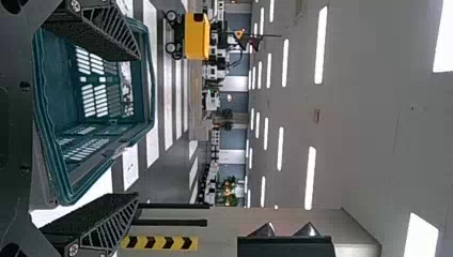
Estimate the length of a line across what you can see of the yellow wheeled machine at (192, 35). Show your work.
Real span ≈ 60.9 cm
Endpoints: (174, 35), (209, 35)
Span in pixels = 209 - 174 = 35 px
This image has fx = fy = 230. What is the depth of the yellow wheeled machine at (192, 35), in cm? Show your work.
Depth = focal length × real span / span in pixels = 230 × 60.9 / 35 = 400.2 cm
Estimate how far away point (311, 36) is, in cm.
448.4
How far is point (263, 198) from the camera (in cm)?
869.3
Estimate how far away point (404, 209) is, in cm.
208.4
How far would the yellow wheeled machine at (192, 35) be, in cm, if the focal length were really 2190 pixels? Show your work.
Depth = focal length × real span / span in pixels = 2190 × 60.9 / 35 = 3810.6 cm
